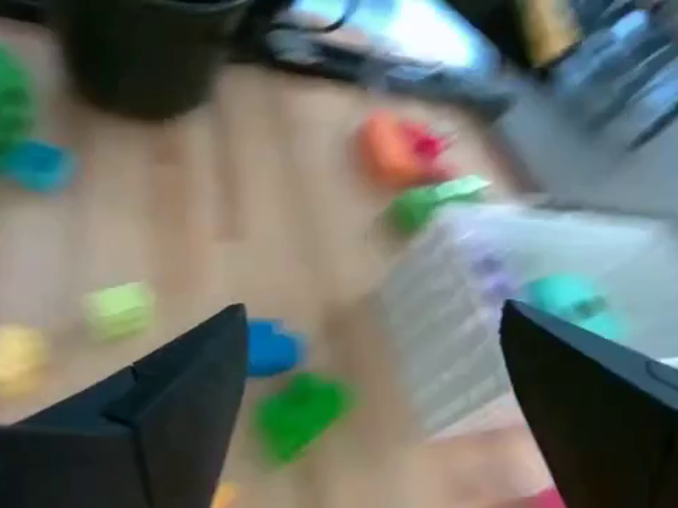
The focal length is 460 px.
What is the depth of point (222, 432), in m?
0.087
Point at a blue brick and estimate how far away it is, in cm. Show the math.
Pixel: (38, 164)
Opposite edges: (30, 189), (45, 144)
Apparent span = √((45 - 30)² + (189 - 144)²) = 47 px
Real span ≈ 3.8 cm
Distance from the camera = focal length · real span / apparent span = 460 · 3.8 / 47 = 37.2 cm
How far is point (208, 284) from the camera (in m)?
0.370
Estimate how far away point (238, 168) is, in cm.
46.3
